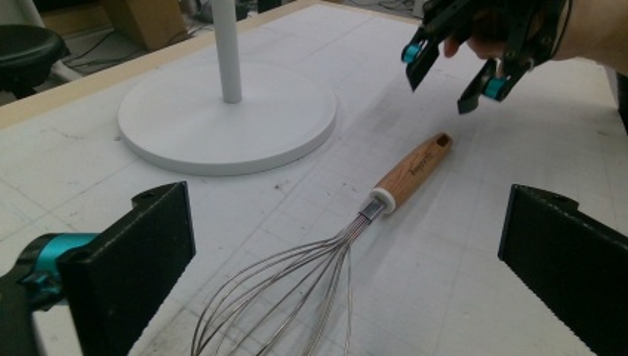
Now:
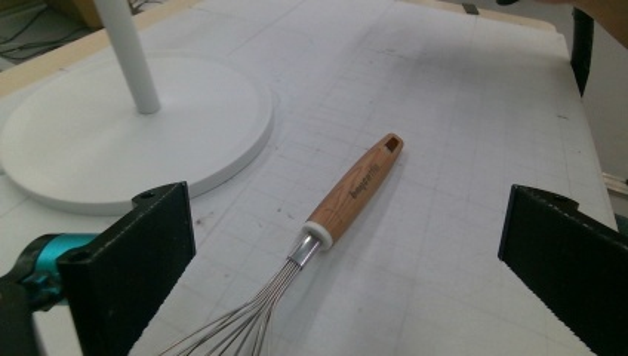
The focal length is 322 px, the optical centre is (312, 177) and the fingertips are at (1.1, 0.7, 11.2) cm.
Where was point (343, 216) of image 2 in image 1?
[404, 188]
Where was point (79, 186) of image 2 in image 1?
[180, 150]
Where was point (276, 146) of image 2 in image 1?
[339, 136]
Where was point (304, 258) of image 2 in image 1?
[372, 215]
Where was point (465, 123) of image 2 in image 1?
[508, 132]
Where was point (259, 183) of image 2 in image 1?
[326, 163]
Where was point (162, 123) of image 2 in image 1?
[244, 111]
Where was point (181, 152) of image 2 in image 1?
[260, 133]
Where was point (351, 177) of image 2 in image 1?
[410, 159]
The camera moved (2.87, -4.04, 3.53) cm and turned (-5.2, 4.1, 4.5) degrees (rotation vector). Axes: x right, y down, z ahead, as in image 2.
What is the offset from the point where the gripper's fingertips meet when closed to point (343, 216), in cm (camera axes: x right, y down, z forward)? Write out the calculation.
Same point in image 1: (404, 188)
Lens distortion: small
With the camera's turn undone = (404, 188) rotated by (5.2, -4.1, -4.5) degrees = (379, 153)
Parallax in y = 153 - 216 = -63 px
Pixels from centre = 153 - 177 = -24 px
Depth = (focal length * move down - pixels from centre * move ahead) / parallax = (322 * (-4.04) - (-24) * 3.53) / (-63) = (-1300.88 - (-84.72)) / (-63) = -1216.16 / (-63) = 19.3 cm
Right of the camera = (x - centre x) * depth / focal length = (343 - 312) * 19.3 / 322 = 1.9 cm
Down from the camera = (y - centre y) * depth / focal length = (216 - 177) * 19.3 / 322 = 2.3 cm
From the fingertips = (right, down, depth) - fingertips = (1.9, 2.3, 19.3) - (1.1, 0.7, 11.2) = (0.8, 1.6, 8.1) cm
Between the fingers? no
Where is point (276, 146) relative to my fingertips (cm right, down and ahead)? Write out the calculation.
Same point in image 1: (339, 136)
Lens distortion: small
With the camera's turn undone = (339, 136) rotated by (5.2, -4.1, -4.5) degrees = (312, 105)
Parallax in y = 105 - 146 = -41 px
Pixels from centre = 105 - 177 = -72 px
Depth = (focal length * move down - pixels from centre * move ahead) / parallax = (322 * (-4.04) - (-72) * 3.53) / (-41) = (-1300.88 - (-254.16)) / (-41) = -1046.72 / (-41) = 25.5 cm
Right of the camera = (x - centre x) * depth / focal length = (276 - 312) * 25.5 / 322 = -2.9 cm
Down from the camera = (y - centre y) * depth / focal length = (146 - 177) * 25.5 / 322 = -2.5 cm
From the fingertips = (right, down, depth) - fingertips = (-2.9, -2.5, 25.5) - (1.1, 0.7, 11.2) = (-4.0, -3.2, 14.3) cm
Between the fingers? no
